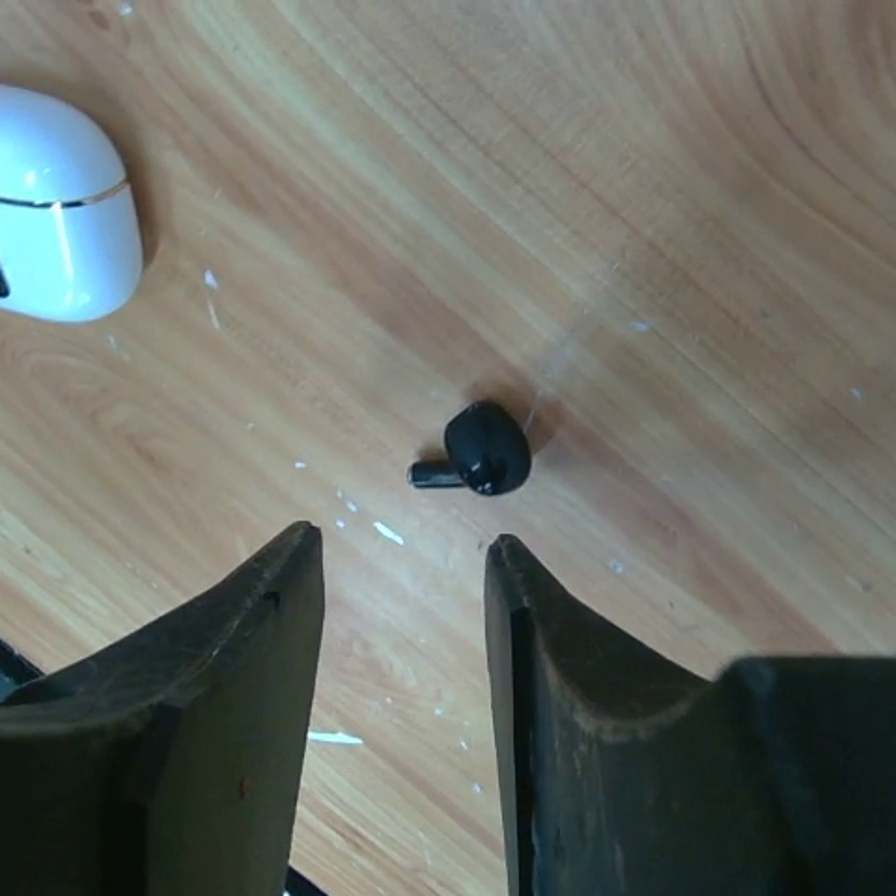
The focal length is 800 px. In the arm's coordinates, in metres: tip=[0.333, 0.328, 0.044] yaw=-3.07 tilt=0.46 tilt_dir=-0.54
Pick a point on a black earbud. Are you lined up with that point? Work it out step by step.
Black earbud: at (484, 467)
Going straight down, the gripper lands at: (447, 471)
Offset right in the picture ~ 0.010 m
Offset up in the picture ~ 0.009 m
Picture right, in the arm's axes = (cos(yaw), sin(yaw)) = (cos(-3.07), sin(-3.07)) = (-0.997, -0.072)
Picture up, in the arm's axes = (-sin(yaw), cos(yaw)) = (0.072, -0.997)
Move = offset right * picture right + offset up * picture up = 0.010 * (-0.997, -0.072) + 0.009 * (0.072, -0.997) = (-0.009, -0.010) m
New position = tip + move = (0.333, 0.328) + (-0.009, -0.010) = (0.324, 0.318) m
Length of the move = sqrt((-0.009)**2 + (-0.010)**2) = 0.013 m
Lined up (within 0.02 m)? 0.013 < 0.02, so yes
